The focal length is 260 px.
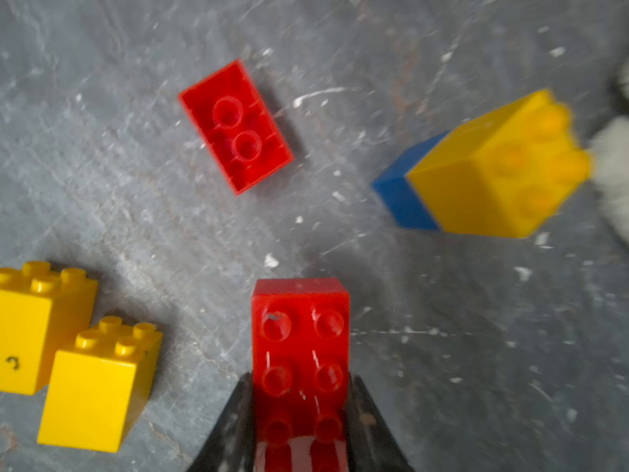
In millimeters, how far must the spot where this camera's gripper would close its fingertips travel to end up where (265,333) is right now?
31

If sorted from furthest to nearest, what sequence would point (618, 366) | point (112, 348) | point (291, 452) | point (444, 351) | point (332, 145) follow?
point (618, 366), point (444, 351), point (332, 145), point (112, 348), point (291, 452)

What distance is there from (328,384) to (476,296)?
13.8cm

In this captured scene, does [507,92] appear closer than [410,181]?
No

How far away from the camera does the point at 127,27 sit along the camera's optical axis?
0.417 feet

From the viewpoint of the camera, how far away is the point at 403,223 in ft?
0.51

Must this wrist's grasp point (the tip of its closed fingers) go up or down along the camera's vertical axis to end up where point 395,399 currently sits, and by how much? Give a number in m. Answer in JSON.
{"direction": "down", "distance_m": 0.047}

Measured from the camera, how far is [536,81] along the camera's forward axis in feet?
0.56

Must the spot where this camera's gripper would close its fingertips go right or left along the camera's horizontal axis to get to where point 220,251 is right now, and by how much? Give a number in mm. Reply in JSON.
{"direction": "left", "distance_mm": 49}

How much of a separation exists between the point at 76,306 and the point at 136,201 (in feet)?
0.17

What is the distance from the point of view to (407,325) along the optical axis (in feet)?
0.55

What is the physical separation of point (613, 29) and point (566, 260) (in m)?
0.14

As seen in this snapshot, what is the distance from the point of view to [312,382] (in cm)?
8.3

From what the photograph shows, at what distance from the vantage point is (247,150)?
128 mm

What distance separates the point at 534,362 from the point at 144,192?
268 mm

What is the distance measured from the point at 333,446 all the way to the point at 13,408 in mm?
169

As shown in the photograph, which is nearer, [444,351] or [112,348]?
[112,348]

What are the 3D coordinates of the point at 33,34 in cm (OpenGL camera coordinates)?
(-13.3, 8.9, -12.0)

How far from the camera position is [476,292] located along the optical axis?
17.6cm

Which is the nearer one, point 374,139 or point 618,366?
point 374,139

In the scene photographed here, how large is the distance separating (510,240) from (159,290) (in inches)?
8.53

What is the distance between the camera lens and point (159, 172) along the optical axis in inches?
5.29

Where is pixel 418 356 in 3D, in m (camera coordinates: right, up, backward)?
(0.067, -0.072, -0.172)

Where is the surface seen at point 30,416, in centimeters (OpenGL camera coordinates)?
(-14.8, -8.8, -13.2)

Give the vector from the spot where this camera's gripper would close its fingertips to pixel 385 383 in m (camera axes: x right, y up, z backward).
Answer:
(0.048, -0.036, -0.074)

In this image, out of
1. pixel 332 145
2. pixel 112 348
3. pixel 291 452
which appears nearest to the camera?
pixel 291 452

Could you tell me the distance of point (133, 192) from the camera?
0.13m
